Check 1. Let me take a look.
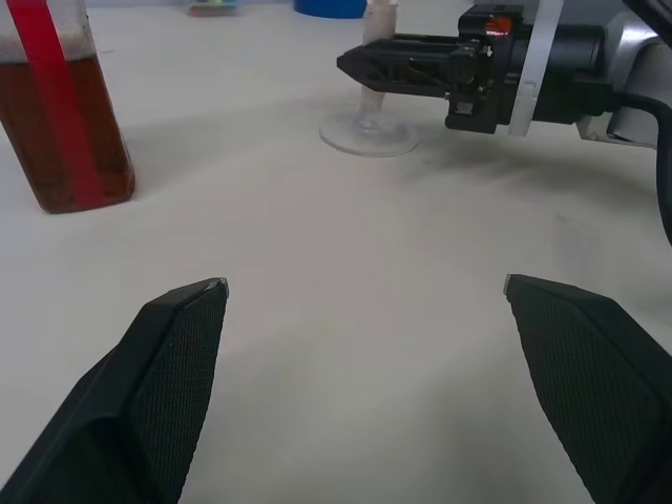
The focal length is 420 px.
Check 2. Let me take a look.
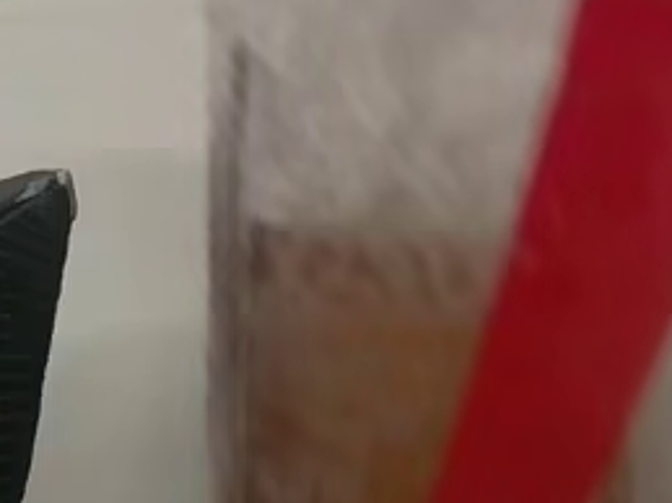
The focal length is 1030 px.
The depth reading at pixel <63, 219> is 3.6 in.
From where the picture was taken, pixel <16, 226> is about 3.3 in away.
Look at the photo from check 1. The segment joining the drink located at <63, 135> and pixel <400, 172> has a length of 6.8 in.
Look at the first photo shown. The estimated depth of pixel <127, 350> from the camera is 2.6 in.
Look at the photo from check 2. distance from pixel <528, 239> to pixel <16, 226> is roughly 1.7 in
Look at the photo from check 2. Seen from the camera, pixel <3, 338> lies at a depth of 3.2 in.
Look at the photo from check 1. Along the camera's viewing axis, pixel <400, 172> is 9.7 in out.
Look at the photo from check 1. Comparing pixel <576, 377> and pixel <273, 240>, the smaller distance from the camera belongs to pixel <576, 377>.
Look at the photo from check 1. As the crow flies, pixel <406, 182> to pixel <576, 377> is 6.9 in.
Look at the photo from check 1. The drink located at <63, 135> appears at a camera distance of 6.8 in.
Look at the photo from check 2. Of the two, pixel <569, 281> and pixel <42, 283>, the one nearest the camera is pixel <569, 281>.
